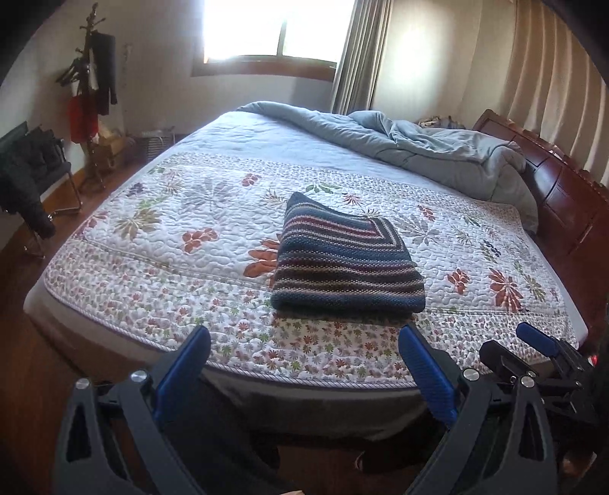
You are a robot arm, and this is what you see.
the flowered quilt @ (171, 244) distance from viewpoint:
421 mm
sensor-to-rumpled pale blue duvet @ (430, 152) distance:
936 mm
the striped knitted garment @ (345, 263) depth (from camera):
400 mm
point (412, 204) observed depth:
748 mm
distance from camera to point (431, 248):
564 mm
direct distance the striped knitted garment @ (345, 263)–the rumpled pale blue duvet @ (430, 152):
930 mm
farther from camera (point (213, 232) vs point (333, 61)):
Point (333, 61)
deeper object, point (453, 193) vs point (303, 139):
Point (303, 139)
